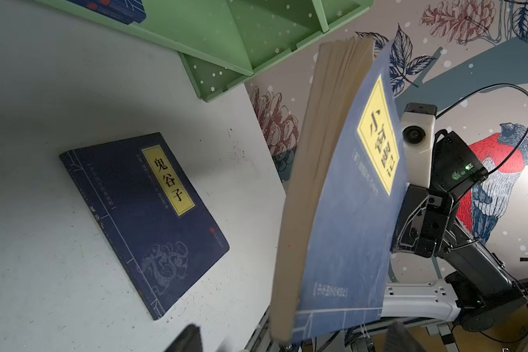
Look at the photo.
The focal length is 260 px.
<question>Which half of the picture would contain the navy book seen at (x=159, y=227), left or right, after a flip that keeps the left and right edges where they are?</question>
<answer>left</answer>
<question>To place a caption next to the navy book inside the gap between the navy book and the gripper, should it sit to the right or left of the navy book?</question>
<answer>right</answer>
